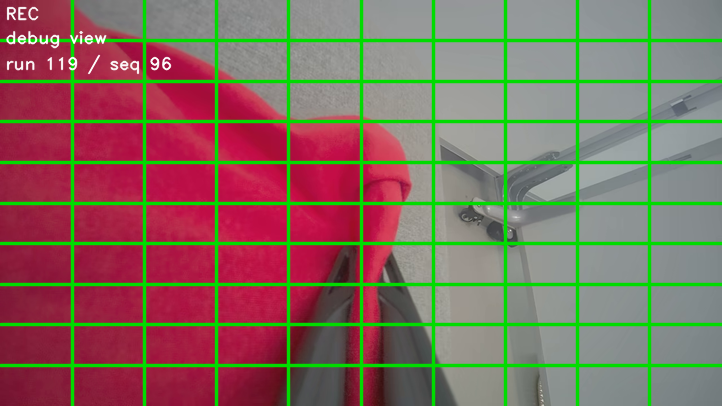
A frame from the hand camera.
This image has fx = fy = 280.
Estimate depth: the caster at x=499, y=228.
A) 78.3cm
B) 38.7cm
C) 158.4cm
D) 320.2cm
A
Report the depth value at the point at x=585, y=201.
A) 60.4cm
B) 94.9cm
A
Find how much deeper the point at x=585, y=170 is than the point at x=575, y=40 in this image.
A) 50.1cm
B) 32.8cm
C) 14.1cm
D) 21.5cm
D
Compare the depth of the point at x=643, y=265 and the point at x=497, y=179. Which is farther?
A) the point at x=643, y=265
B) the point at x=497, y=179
B
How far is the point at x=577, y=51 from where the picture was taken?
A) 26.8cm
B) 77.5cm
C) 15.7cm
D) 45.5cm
D
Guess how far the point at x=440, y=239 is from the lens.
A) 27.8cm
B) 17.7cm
B
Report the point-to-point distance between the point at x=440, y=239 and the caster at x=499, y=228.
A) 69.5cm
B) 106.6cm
A
